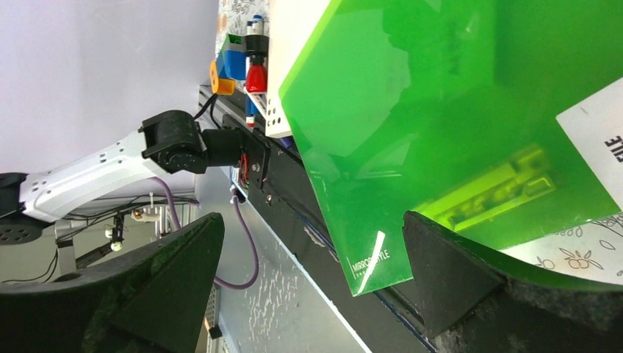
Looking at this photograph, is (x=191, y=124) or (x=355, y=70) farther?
(x=191, y=124)

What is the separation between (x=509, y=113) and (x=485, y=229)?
7.1 centimetres

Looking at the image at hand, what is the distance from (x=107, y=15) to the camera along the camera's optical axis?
619mm

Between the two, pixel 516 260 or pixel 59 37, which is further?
pixel 59 37

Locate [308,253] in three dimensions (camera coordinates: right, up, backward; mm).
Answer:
(-7, -91, -396)

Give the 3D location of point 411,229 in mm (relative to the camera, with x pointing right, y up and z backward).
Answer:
(42, -21, -138)

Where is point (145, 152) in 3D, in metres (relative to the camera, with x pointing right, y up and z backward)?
(-0.242, 0.039, -0.450)

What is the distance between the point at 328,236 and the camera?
0.367m

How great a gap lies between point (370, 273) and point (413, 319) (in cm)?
5.2

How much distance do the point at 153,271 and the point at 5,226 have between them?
51.8cm

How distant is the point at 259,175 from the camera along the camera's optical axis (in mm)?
494

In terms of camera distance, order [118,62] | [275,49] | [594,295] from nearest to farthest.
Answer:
[594,295] < [275,49] < [118,62]

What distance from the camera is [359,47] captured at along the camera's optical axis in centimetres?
27.4

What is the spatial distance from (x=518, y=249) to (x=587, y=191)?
0.200 feet

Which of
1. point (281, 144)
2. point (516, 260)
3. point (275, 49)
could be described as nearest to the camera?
point (516, 260)

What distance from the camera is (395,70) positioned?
0.246 metres

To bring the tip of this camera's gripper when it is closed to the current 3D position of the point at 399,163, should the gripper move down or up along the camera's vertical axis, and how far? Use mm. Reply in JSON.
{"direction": "up", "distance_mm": 31}

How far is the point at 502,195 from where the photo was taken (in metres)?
0.188

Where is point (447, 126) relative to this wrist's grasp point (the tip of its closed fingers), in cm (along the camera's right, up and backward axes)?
(9.1, 5.4, -6.6)

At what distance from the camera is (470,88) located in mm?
200

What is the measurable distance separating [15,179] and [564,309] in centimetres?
61.9

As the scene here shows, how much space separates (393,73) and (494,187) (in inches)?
4.54

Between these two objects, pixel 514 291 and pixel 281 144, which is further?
pixel 281 144

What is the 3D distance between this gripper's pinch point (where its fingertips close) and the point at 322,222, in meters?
0.227

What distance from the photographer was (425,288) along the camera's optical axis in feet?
0.395

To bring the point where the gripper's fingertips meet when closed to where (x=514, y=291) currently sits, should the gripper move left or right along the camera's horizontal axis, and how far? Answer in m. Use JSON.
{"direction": "right", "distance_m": 0.043}

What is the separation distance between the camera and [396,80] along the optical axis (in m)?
0.246
